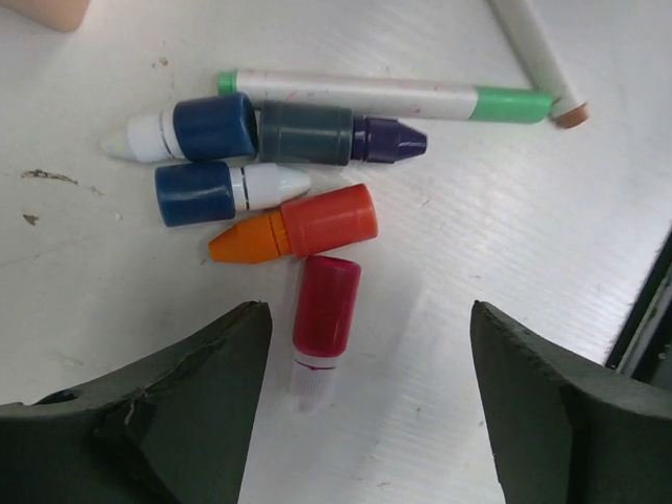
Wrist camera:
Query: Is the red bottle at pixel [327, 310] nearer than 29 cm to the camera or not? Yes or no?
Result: yes
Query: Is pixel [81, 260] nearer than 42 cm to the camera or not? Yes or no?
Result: yes
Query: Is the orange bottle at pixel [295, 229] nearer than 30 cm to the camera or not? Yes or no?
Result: yes
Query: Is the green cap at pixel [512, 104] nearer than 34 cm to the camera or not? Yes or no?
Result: yes
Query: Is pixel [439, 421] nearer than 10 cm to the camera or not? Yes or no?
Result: no
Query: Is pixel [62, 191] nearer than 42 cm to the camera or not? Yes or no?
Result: yes
